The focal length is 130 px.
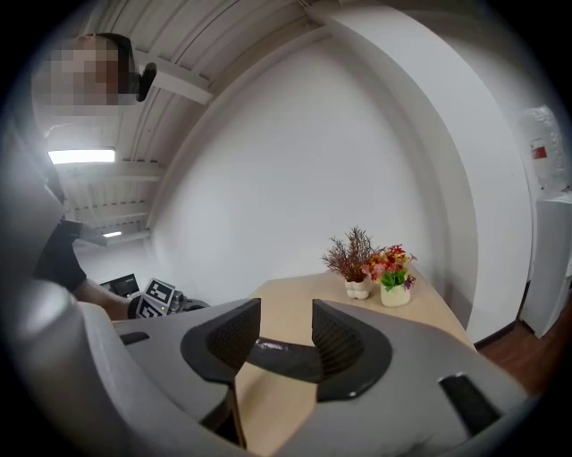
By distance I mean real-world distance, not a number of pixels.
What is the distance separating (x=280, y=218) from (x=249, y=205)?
29.4cm

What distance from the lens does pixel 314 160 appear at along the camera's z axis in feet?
2.680

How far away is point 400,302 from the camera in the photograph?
0.333 meters

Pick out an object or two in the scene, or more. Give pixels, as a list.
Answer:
- bag (281, 357)

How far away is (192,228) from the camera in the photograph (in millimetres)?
1476

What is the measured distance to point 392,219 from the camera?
686 mm

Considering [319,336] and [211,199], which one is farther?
[211,199]

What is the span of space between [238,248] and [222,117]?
4.360ft

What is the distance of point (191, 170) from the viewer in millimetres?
1330

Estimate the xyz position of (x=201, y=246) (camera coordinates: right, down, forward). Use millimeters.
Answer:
(-1054, 213, 1446)

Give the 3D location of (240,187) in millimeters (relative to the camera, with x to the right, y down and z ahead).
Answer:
(-407, -351, 1075)

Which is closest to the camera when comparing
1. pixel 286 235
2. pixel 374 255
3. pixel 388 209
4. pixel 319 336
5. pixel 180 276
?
pixel 319 336

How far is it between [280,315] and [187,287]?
7.157 feet

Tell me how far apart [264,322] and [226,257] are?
923mm

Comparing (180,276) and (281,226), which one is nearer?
(281,226)

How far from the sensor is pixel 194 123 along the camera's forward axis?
1.044 metres

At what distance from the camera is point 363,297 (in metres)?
0.457

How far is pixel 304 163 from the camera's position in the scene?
2.771 ft
